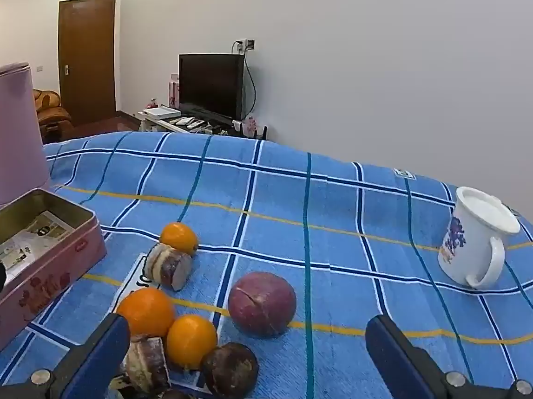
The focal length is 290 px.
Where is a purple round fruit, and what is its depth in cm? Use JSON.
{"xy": [262, 301], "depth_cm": 19.3}
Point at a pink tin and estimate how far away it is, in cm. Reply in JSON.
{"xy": [23, 299], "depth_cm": 18.6}
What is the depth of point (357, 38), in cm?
106.1
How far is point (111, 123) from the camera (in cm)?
359.5
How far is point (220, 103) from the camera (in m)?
1.791
